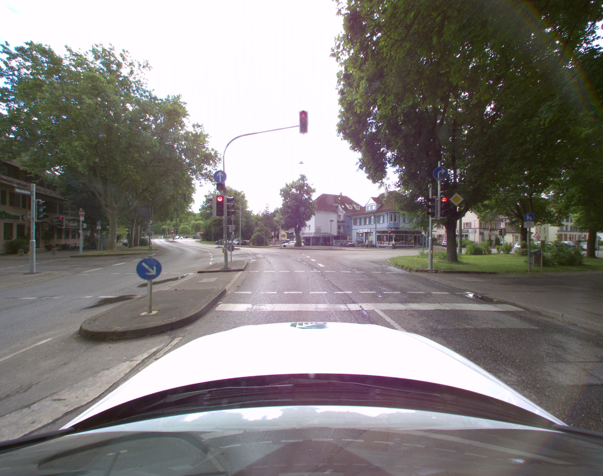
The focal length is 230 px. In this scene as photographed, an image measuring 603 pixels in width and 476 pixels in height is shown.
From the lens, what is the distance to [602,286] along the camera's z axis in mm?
7523

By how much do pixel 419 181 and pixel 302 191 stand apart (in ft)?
77.0

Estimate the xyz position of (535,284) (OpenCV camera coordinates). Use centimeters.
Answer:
(809, 165, 795)

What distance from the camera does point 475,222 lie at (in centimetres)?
5036

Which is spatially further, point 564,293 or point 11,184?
point 11,184

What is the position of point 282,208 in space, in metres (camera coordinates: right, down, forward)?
(-3.64, -4.47, 35.83)

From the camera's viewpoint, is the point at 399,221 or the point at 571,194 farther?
the point at 399,221

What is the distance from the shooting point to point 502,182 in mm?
12980

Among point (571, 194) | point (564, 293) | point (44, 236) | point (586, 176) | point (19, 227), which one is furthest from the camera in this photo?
point (44, 236)

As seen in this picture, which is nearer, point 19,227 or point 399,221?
point 19,227

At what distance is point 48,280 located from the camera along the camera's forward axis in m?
8.74

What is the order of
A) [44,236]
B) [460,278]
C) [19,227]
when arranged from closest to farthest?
[460,278], [19,227], [44,236]

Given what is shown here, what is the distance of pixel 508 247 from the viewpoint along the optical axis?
87.4ft

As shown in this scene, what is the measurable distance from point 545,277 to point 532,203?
1770 cm

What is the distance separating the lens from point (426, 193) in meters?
12.6

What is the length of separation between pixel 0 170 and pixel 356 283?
34.5m

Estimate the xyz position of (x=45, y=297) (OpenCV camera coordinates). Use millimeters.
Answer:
(-7046, 1634, 6120)

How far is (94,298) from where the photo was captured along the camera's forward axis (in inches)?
238

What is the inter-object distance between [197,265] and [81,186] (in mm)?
27251

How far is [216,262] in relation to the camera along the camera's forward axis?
48.1 feet

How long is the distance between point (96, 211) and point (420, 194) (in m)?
35.6

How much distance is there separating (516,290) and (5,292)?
50.0 ft

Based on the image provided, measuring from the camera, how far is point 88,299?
593 centimetres
